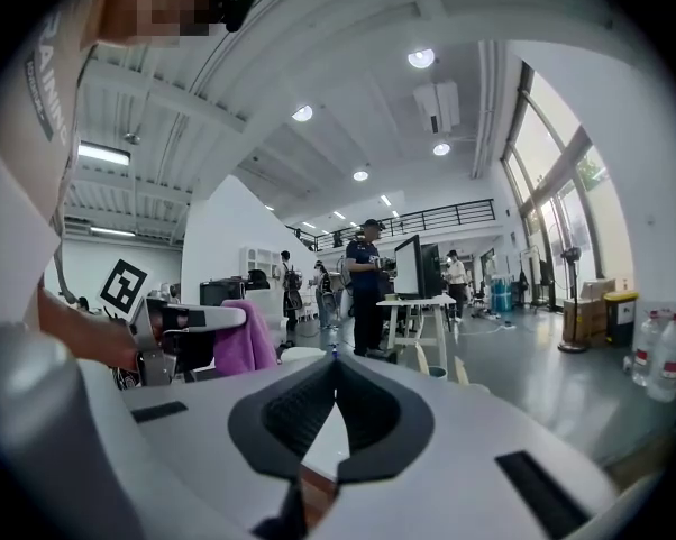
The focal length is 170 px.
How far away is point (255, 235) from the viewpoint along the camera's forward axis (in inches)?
153.99

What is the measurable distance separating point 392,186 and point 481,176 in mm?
3310

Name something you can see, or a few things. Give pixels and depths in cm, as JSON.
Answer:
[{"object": "cloth", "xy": [221, 337], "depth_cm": 19.9}]

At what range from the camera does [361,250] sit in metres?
1.837

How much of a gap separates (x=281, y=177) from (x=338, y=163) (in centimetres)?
241.3

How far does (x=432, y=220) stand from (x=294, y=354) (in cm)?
623.6

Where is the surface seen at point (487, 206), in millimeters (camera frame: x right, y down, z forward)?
(4993, -2152, 4372)

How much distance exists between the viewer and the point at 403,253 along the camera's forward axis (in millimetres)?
1371

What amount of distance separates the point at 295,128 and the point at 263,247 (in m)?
3.741

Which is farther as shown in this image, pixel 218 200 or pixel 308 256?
pixel 308 256

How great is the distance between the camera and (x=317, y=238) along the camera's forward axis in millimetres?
7914

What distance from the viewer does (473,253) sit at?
199.44 inches

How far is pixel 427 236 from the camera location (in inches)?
215.29

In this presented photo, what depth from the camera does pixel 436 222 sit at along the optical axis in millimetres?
5417

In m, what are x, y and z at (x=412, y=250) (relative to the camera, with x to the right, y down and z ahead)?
(0.564, -0.145, 1.217)

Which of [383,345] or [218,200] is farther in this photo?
[218,200]

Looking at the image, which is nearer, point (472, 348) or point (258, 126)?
point (258, 126)

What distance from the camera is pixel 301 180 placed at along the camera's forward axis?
21.245 feet
